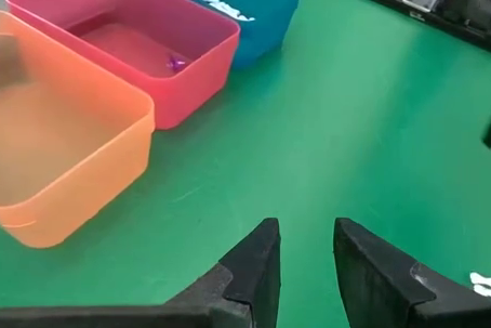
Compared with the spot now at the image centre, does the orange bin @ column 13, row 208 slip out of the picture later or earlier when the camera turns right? earlier
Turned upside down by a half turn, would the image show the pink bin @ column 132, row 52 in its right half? yes
